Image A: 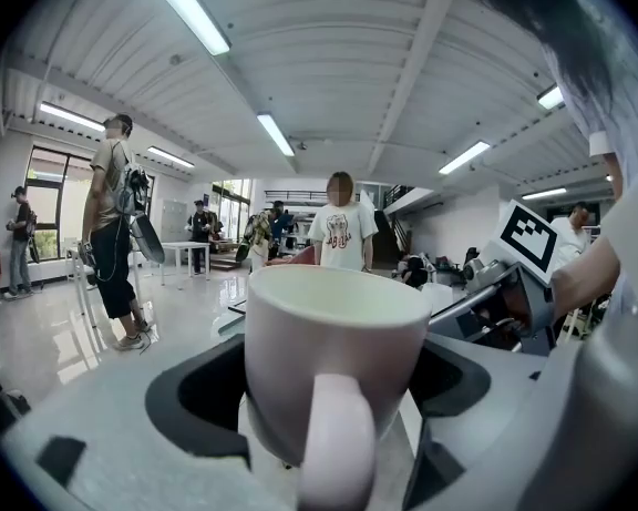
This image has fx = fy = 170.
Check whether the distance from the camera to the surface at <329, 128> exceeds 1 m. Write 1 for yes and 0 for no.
1
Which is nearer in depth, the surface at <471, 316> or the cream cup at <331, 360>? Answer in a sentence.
Of the surface at <471, 316> and the cream cup at <331, 360>, the one in front from the camera's view is the cream cup at <331, 360>.
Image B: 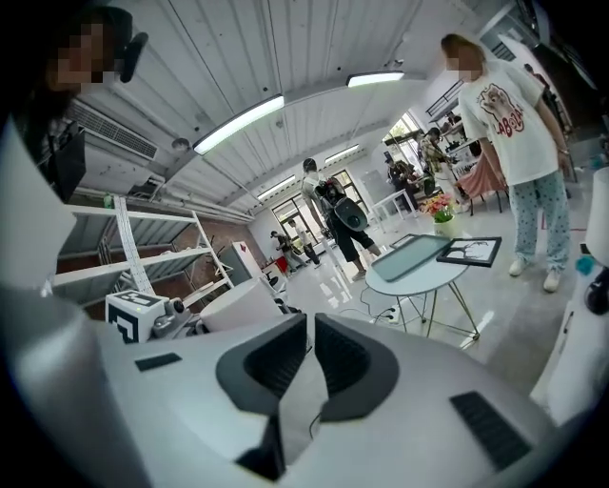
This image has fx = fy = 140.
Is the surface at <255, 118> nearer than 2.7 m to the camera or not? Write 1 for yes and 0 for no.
1
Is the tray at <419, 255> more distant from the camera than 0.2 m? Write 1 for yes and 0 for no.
1
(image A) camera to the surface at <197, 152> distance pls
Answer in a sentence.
The surface at <197, 152> is at a depth of 2.82 m.
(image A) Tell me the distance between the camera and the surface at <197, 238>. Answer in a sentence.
Relative to the camera, the surface at <197, 238> sits at a depth of 3.39 m.
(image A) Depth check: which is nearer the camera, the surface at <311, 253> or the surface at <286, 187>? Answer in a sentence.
Comparing the surface at <311, 253> with the surface at <286, 187>, the nearer to the camera is the surface at <311, 253>.
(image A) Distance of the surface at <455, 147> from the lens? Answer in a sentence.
The distance between the lens and the surface at <455, 147> is 2.16 m.
